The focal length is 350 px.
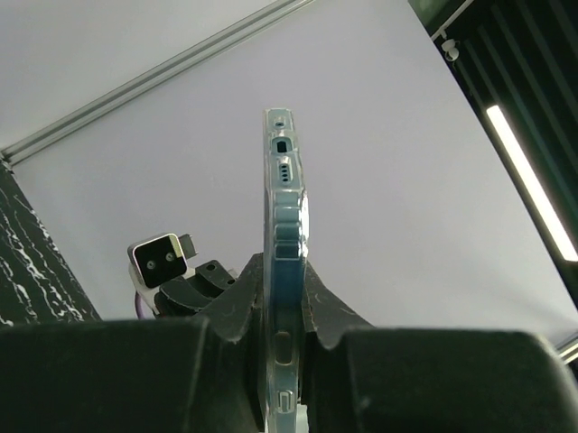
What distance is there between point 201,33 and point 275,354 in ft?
2.655

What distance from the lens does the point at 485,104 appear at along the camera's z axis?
2257mm

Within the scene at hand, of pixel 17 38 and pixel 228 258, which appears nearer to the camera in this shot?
pixel 17 38

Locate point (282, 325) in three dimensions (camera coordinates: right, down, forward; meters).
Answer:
(-0.002, 0.030, 0.100)

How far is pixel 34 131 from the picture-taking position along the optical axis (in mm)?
737

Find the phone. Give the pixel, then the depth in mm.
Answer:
(284,207), 94 mm

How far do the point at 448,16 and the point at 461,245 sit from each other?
5.809 ft

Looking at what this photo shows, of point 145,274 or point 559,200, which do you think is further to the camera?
point 559,200

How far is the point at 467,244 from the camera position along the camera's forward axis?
2.685 feet

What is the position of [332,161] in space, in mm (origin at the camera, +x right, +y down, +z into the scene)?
(96, -132, 801)

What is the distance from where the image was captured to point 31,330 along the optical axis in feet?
0.111

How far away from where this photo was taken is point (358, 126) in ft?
2.629

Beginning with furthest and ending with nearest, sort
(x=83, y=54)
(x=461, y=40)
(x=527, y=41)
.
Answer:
(x=461, y=40)
(x=527, y=41)
(x=83, y=54)

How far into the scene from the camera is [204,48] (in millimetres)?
768

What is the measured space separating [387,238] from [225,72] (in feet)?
1.729

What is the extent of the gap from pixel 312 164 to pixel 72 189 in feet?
1.740

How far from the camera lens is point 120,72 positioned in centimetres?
72.7

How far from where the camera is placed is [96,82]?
2.348 feet
